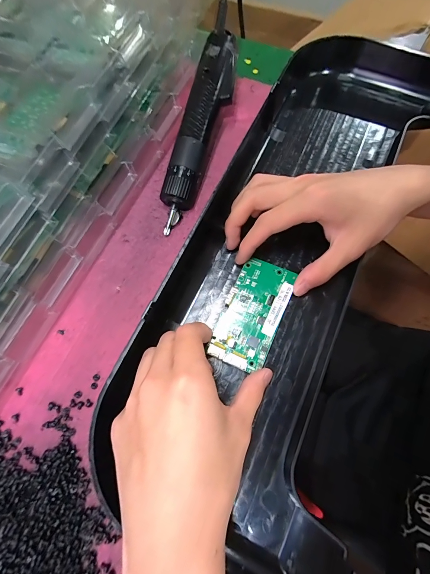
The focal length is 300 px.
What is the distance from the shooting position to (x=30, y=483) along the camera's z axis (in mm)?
216

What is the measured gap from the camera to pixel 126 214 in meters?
0.31

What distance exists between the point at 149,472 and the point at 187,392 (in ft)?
0.15

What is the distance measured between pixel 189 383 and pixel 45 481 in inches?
5.66

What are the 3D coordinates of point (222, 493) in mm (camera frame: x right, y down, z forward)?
(4, 110, 159)

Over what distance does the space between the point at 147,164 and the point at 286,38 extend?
0.85 meters

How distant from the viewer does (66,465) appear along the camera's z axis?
21.9 cm

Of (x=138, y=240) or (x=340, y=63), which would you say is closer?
(x=138, y=240)

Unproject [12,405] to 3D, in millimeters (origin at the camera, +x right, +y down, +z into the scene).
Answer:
(-164, 96, 241)

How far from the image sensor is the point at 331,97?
0.36 m

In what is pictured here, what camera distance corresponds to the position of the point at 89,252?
291 mm

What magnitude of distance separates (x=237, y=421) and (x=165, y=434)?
0.161 feet

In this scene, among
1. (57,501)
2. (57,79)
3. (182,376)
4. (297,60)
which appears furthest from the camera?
(297,60)

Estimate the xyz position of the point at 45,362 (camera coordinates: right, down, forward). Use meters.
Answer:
(-0.145, 0.064, 0.255)

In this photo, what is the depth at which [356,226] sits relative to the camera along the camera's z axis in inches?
9.12

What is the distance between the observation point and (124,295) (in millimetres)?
273

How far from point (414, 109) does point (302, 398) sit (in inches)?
13.61

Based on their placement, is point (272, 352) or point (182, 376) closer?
point (182, 376)

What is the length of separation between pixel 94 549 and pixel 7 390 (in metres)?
0.14

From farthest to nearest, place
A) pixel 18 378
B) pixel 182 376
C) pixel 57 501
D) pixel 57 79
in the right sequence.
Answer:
pixel 57 79, pixel 18 378, pixel 57 501, pixel 182 376

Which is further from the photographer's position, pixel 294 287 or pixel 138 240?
pixel 138 240

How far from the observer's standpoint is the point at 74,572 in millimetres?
197

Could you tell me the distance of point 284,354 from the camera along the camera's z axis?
0.811 feet
